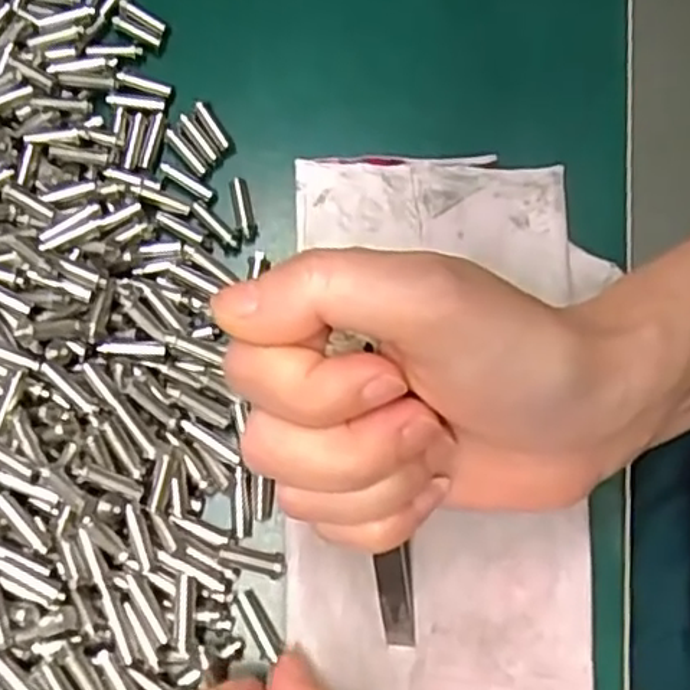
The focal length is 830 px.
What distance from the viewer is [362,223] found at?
0.276 metres

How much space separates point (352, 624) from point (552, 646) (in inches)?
2.22

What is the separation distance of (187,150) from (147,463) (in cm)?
10.8

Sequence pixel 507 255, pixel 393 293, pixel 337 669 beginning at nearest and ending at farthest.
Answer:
pixel 393 293 < pixel 337 669 < pixel 507 255

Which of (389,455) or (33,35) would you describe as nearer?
(389,455)

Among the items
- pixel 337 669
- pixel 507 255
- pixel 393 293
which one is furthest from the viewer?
pixel 507 255

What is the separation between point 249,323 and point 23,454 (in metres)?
0.094

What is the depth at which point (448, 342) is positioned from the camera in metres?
0.181

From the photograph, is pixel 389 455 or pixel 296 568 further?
pixel 296 568

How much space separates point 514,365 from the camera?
183mm

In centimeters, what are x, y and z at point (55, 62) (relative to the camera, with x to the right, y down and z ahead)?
(-10.1, -9.9, 28.1)

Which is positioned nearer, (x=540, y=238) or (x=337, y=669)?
(x=337, y=669)

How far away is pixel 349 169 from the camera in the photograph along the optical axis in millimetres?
277

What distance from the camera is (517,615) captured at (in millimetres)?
247

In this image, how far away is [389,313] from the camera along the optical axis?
0.181m

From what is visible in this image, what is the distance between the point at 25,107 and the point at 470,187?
0.495 feet

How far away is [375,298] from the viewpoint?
0.592 feet

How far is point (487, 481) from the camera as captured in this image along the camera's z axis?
218 millimetres

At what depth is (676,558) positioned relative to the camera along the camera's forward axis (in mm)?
359

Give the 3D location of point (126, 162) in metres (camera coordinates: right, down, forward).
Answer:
(-0.075, -0.062, 0.277)

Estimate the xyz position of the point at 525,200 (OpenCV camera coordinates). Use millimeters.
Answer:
(58, -47, 275)

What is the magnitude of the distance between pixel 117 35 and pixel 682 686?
0.340m

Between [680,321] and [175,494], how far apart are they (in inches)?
5.75
